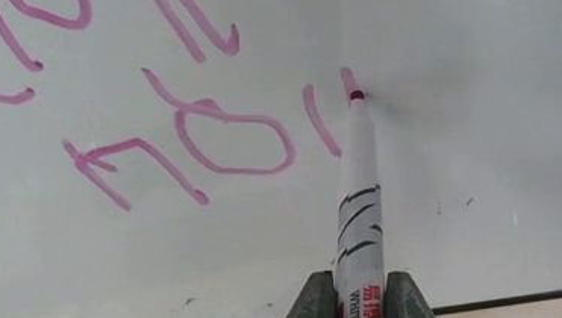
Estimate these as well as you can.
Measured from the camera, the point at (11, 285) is 0.26 m away.
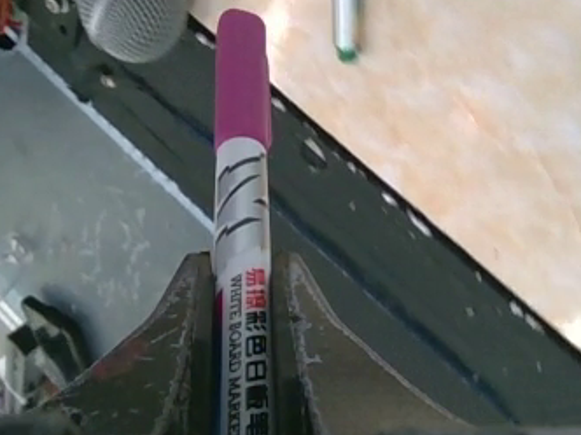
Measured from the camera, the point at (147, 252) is 0.54 m away.
